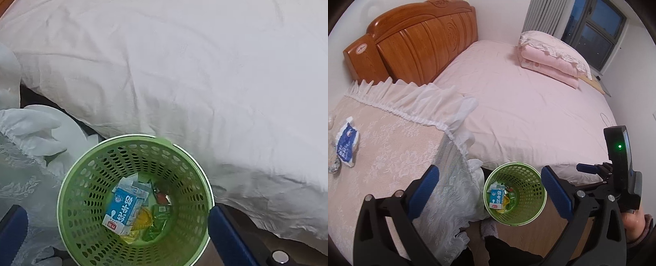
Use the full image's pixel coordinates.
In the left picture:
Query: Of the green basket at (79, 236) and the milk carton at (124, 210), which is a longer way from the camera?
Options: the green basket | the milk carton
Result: the milk carton
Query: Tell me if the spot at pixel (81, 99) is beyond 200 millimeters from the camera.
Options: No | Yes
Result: Yes
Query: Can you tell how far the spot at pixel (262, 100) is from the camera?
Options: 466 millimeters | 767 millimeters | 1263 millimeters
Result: 466 millimeters
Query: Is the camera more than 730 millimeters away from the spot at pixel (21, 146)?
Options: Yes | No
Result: No
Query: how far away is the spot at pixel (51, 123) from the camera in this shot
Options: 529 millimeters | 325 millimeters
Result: 325 millimeters
